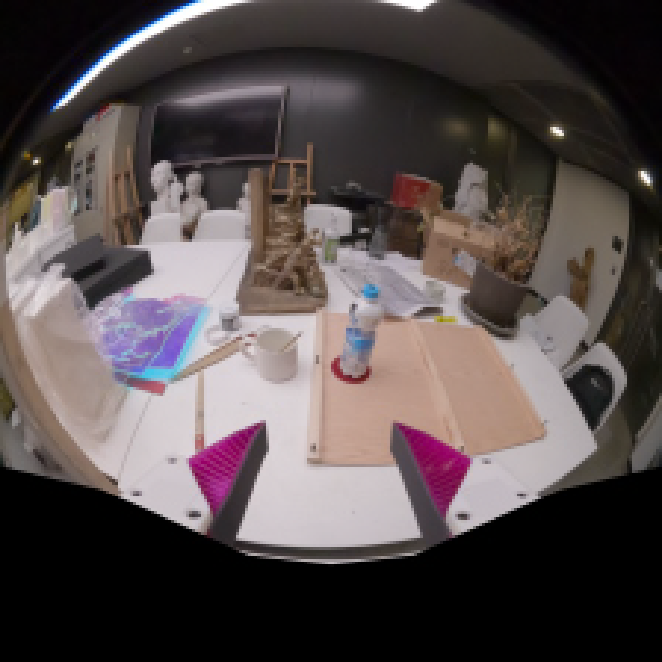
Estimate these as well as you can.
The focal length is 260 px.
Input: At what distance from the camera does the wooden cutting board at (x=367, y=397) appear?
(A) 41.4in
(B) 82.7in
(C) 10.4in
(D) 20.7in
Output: (D) 20.7in
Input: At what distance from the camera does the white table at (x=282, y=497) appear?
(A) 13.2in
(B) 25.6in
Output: (A) 13.2in
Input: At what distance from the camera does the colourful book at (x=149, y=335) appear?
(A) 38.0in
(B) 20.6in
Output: (B) 20.6in
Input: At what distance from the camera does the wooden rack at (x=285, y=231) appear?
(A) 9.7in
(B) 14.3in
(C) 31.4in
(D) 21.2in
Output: (C) 31.4in
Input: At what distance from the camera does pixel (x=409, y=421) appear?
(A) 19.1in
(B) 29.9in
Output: (A) 19.1in
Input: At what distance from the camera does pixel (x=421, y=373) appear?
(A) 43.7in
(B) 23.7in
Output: (B) 23.7in
